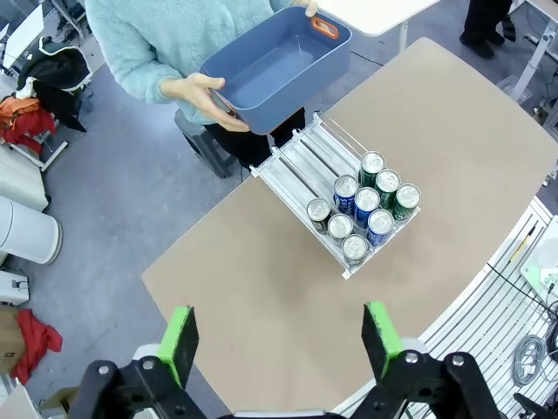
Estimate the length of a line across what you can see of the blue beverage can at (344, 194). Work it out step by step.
Physical span ~ 4.3 cm
Edge pixels: (333, 192), (354, 196)
Span in pixels = sqrt((354 - 333)**2 + (196 - 192)**2) = 21 px
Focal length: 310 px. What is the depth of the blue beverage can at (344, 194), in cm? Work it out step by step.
Distance = focal length * physical span / span in pixels = 310 * 4.3 / 21 = 63.5 cm
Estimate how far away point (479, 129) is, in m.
0.74
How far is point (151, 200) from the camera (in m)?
1.95
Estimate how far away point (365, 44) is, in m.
2.00
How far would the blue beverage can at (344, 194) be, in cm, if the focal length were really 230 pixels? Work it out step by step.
Distance = focal length * physical span / span in pixels = 230 * 4.3 / 21 = 47.1 cm
